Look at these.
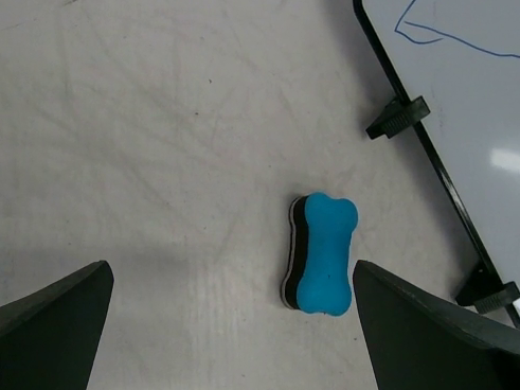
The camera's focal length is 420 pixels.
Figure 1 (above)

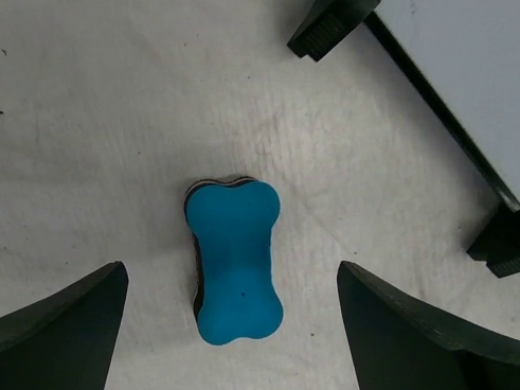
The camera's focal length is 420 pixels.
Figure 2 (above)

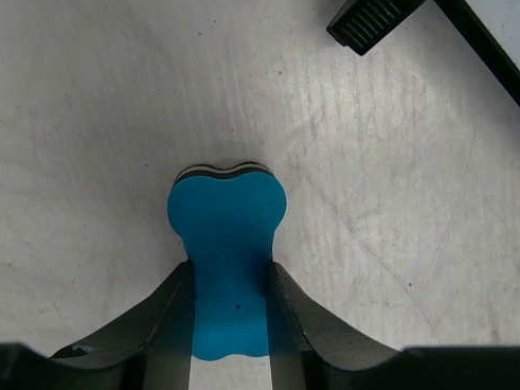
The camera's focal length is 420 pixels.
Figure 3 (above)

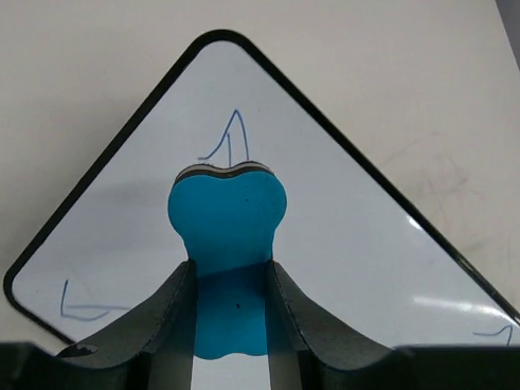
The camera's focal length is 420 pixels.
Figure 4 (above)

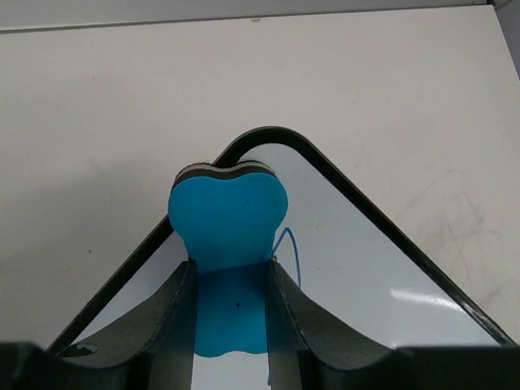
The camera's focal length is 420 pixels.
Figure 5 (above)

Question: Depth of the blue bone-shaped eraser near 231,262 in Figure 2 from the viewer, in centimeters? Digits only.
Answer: 17.3

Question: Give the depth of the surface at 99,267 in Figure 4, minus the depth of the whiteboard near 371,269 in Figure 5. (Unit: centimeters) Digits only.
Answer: 6.5

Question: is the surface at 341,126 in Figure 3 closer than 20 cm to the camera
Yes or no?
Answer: Yes

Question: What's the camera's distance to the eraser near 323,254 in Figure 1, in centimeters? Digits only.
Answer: 24.5

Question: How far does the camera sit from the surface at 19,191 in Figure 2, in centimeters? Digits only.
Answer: 16.6

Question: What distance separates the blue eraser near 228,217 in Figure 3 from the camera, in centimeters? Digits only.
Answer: 13.8

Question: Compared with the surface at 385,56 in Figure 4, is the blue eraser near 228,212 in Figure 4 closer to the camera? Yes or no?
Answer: Yes

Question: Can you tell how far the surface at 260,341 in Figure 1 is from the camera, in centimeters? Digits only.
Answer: 24.2

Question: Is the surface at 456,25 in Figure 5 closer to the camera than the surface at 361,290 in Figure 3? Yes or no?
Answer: No

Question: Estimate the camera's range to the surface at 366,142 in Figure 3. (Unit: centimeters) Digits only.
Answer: 15.5

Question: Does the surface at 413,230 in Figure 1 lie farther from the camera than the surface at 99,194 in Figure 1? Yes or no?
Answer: Yes

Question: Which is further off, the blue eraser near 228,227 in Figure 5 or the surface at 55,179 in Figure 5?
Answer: surface at 55,179 in Figure 5

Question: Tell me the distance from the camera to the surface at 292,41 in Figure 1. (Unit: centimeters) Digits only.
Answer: 28.3

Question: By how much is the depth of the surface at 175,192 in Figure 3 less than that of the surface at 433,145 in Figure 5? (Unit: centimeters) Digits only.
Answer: 32.6

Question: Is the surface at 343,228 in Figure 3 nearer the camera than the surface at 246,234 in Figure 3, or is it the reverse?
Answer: surface at 246,234 in Figure 3

